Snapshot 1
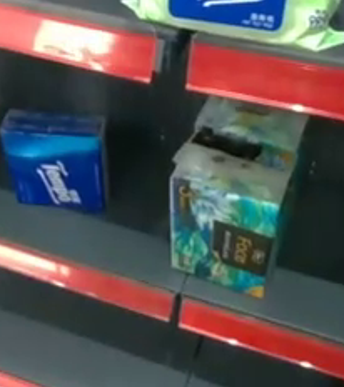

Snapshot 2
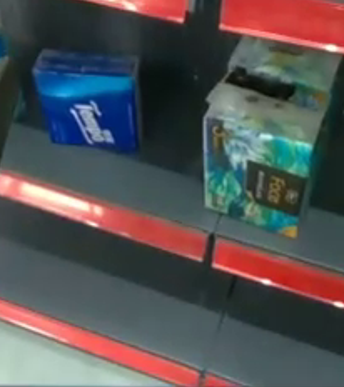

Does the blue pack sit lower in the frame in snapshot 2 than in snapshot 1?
No
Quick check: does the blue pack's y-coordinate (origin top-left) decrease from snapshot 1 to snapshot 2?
Yes
